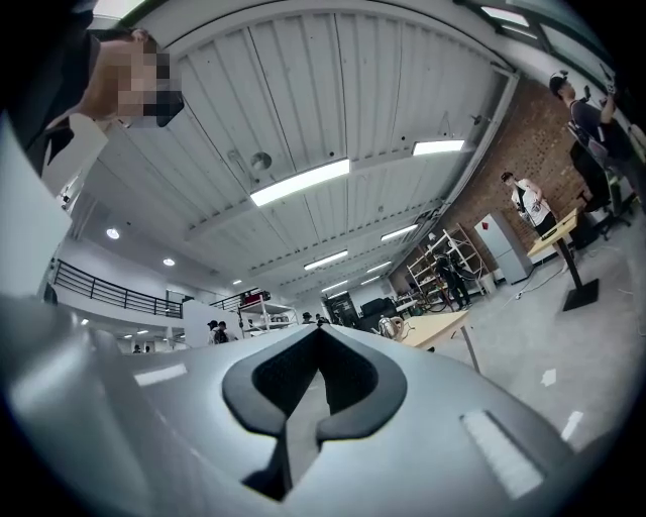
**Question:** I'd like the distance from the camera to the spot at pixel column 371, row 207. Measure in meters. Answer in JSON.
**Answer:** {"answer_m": 2.183}

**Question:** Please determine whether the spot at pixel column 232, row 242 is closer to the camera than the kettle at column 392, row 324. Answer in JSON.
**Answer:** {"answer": false}

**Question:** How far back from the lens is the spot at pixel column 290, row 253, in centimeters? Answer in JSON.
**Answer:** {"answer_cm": 259.4}

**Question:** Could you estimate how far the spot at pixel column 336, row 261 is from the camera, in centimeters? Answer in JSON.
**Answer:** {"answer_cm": 343.4}

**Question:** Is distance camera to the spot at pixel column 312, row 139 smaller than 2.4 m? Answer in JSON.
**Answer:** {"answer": true}

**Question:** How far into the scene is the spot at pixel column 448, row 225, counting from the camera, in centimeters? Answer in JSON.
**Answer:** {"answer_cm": 272.5}

